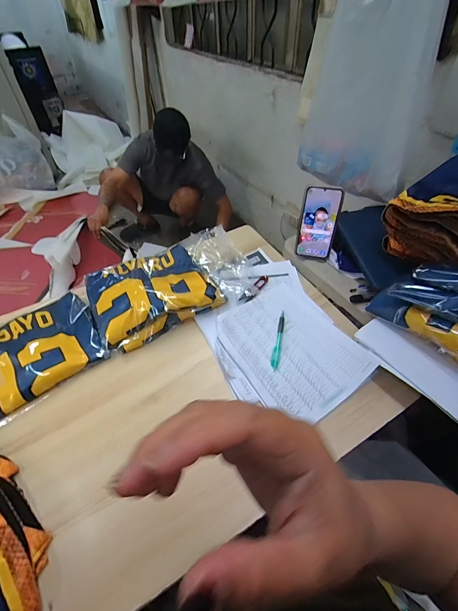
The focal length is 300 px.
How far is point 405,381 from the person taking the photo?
50.4cm

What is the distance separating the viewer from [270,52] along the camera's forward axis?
1.457m

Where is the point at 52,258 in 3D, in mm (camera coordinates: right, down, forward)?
(-896, -237, 1507)

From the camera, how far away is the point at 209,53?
6.129 ft

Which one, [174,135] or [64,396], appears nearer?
[64,396]

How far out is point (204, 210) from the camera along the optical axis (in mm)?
1958

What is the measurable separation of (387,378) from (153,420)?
0.434 meters

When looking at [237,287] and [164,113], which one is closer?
[237,287]

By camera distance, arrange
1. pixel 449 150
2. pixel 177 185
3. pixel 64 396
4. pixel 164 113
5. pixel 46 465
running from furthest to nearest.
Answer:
1. pixel 177 185
2. pixel 164 113
3. pixel 449 150
4. pixel 64 396
5. pixel 46 465

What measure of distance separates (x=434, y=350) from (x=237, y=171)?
184.8cm

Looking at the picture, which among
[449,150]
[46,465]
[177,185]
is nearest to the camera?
[46,465]

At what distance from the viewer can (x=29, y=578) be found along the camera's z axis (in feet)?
1.213

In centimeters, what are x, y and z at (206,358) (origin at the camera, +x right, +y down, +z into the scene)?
(-4.6, 10.8, 60.3)

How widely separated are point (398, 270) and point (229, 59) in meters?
1.798

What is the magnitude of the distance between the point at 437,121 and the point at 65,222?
2.293m

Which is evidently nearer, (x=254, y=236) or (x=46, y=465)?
(x=46, y=465)

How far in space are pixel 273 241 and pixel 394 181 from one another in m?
1.121

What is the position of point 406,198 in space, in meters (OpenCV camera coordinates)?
(0.334, -0.200, 0.559)

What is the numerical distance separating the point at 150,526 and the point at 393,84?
0.864 m

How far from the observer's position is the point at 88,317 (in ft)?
2.069

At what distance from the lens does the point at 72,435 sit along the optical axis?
0.507 meters

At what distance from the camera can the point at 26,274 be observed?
1838 millimetres

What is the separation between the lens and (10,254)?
6.471 feet
